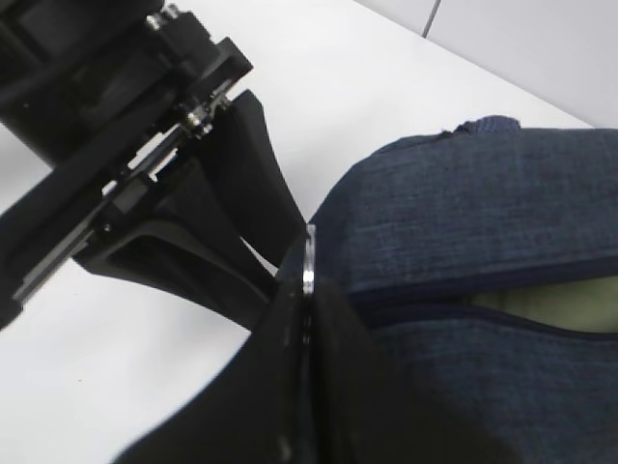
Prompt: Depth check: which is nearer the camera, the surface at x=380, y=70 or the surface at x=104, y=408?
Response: The surface at x=104, y=408.

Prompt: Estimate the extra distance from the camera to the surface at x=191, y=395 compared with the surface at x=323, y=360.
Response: About 0.21m.

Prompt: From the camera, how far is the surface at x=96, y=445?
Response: About 0.27m.

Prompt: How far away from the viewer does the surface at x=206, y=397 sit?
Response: About 0.07m.

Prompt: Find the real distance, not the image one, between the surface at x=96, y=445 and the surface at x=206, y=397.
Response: About 0.25m.

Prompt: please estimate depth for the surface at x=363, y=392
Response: About 0.07m.

